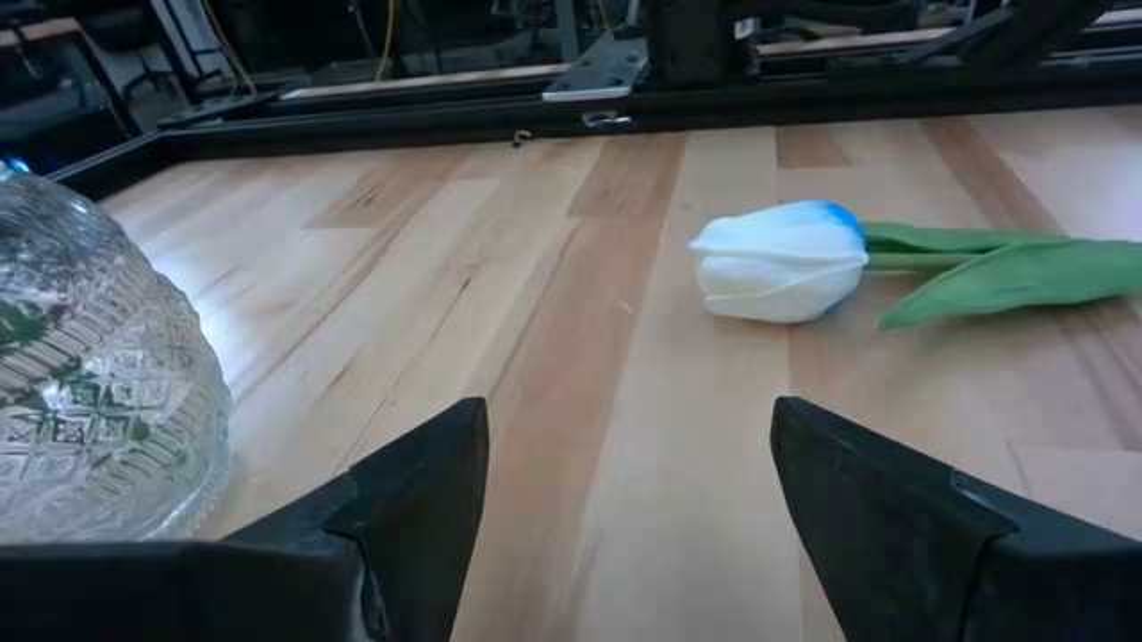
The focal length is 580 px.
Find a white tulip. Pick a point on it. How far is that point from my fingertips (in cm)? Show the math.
Where the fingertips would meet: pixel (630, 427), depth ≈ 11.0 cm
White tulip: pixel (782, 257), depth ≈ 15.0 cm
Ahead = object depth - fingertip depth = 15.0 - 11.0 = 4.0 cm
Right of the fingertips ≈ 4.3 cm
Down from the fingertips ≈ -3.7 cm
Total distance = √(ahead² + right² + down²) = √(4.0² + 4.3² + (-3.7)²) = 6.9 cm
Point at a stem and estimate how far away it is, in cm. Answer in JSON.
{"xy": [882, 261], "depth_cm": 17.3}
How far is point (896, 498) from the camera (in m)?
0.071
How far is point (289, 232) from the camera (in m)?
0.276
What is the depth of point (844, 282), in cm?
15.3
